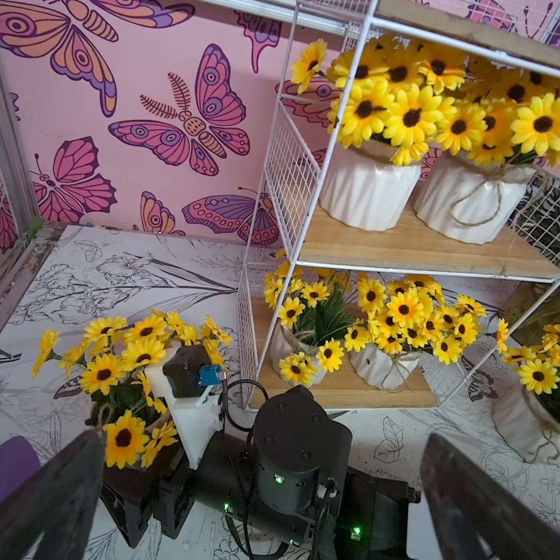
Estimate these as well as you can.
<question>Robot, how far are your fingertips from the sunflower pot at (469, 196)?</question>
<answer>328 mm</answer>
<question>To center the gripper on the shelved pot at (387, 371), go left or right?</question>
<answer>Right</answer>
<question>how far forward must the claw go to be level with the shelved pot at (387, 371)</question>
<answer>281 mm</answer>
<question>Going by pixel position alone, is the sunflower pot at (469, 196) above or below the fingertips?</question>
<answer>Above</answer>
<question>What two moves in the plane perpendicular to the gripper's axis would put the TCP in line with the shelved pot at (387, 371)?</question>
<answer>177 mm to the right, 238 mm down</answer>
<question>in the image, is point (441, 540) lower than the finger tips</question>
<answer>Yes</answer>
